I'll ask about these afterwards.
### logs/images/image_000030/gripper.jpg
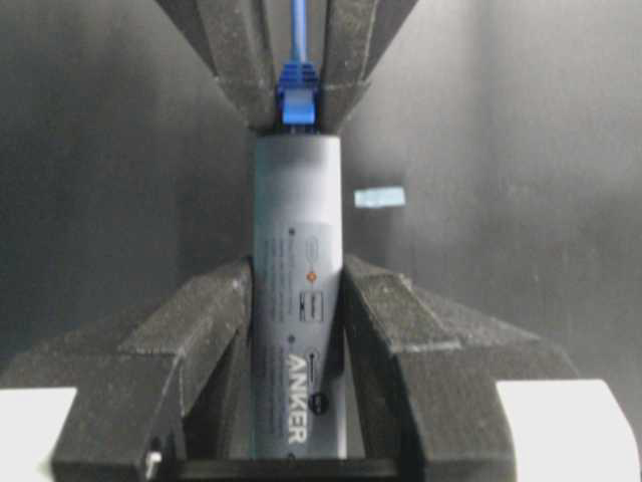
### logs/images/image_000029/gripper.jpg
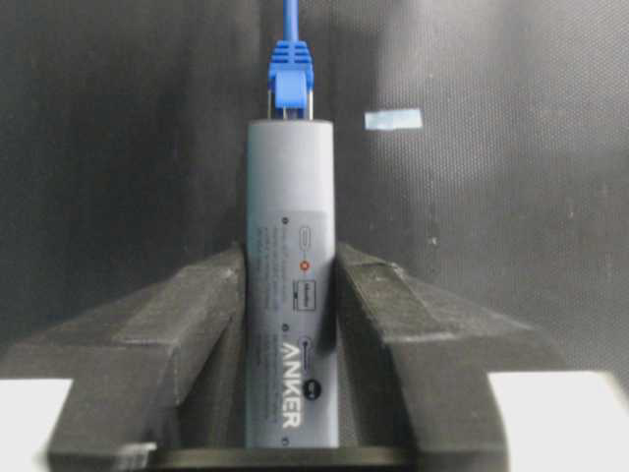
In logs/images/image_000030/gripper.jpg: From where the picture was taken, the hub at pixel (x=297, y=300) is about 0.137 m away.
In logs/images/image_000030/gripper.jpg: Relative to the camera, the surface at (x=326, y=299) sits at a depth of 0.139 m.
